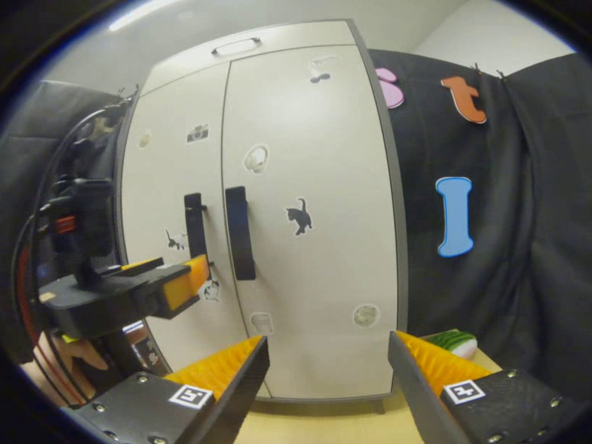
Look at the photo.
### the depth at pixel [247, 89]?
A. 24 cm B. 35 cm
B

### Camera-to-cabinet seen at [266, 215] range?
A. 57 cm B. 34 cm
B

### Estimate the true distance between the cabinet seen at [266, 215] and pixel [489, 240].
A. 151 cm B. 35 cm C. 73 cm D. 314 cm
C

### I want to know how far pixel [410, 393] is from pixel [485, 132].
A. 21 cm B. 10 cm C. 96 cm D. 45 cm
C

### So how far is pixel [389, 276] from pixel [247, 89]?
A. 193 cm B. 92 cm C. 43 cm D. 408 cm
C

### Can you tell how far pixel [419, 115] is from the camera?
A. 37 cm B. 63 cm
B

